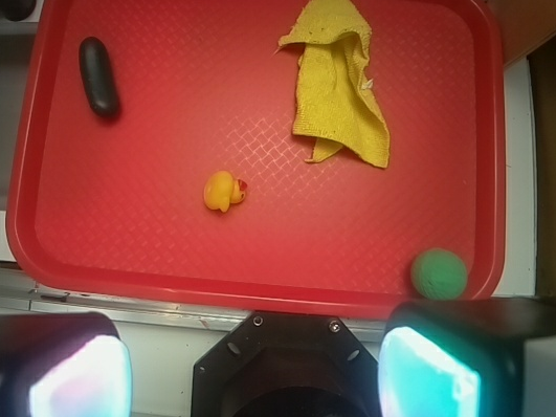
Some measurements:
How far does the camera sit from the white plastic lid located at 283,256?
I don't see any white plastic lid in this image.
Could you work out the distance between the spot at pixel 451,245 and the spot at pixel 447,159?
roughly 76 millimeters
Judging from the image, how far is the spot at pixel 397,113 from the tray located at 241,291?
roughly 210 millimeters
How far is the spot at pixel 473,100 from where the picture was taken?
roughly 326 millimeters
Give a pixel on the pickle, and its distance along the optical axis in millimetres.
98,75, 281 millimeters
